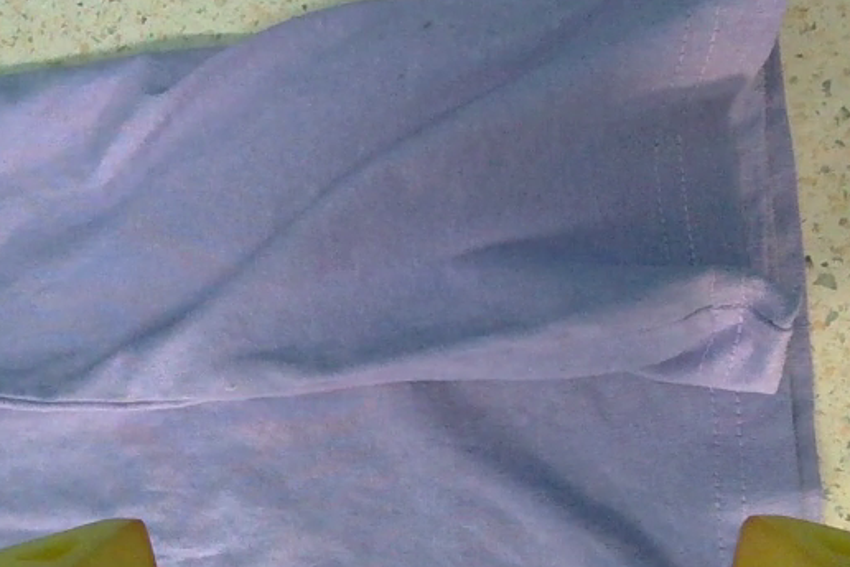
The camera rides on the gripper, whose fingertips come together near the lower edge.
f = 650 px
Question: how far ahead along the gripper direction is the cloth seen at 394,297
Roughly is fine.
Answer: about 12 cm

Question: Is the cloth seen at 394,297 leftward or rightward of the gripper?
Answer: left

